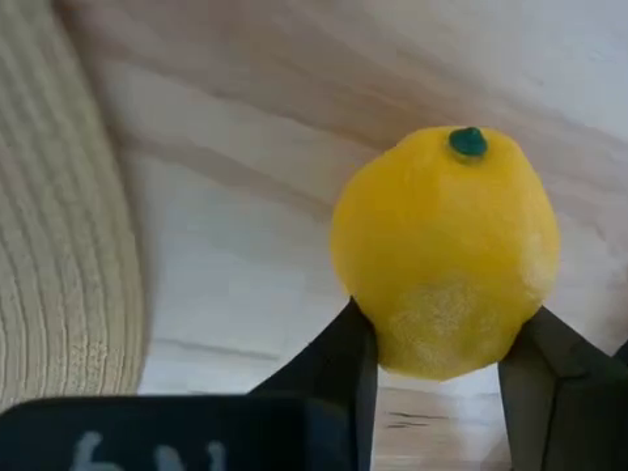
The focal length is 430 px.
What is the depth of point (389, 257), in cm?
8.1
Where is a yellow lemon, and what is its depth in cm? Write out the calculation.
Position in the image: (444, 249)
Endpoints: (398, 143), (502, 357)
Apparent size = √((502 − 398)² + (357 − 143)²) = 238 px
Real size ≈ 4.6 cm
Depth = focal length × real size ÷ apparent size = 430 × 4.6 ÷ 238 = 8.3 cm
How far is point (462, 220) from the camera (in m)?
0.077
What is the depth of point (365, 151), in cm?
11.5
